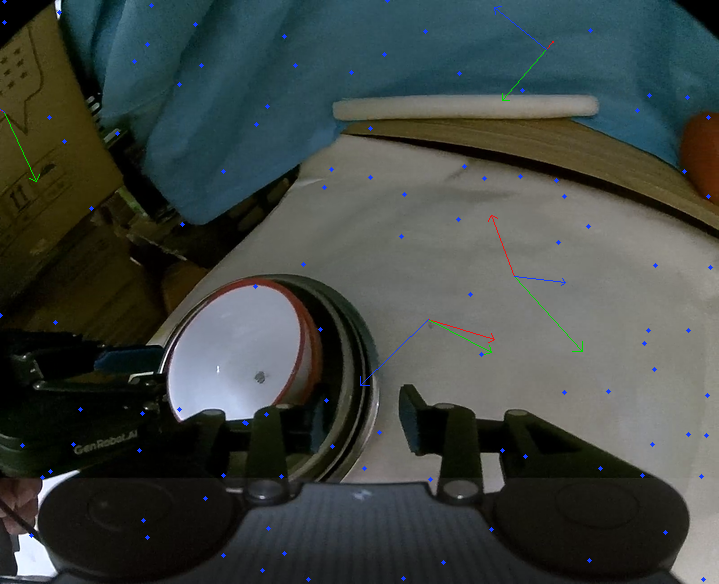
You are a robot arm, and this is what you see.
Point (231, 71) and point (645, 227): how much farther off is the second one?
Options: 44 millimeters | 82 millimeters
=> 44 millimeters
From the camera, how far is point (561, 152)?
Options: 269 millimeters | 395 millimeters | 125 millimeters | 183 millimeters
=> 183 millimeters
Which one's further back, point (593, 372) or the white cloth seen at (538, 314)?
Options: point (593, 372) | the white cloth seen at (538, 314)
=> the white cloth seen at (538, 314)
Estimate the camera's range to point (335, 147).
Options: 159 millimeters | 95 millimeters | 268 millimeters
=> 268 millimeters
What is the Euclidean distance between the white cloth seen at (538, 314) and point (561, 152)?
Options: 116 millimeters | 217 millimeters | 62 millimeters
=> 116 millimeters
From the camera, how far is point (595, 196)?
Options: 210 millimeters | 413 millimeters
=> 210 millimeters
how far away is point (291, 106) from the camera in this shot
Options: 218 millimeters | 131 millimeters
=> 218 millimeters
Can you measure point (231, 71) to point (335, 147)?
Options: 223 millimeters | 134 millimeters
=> 134 millimeters
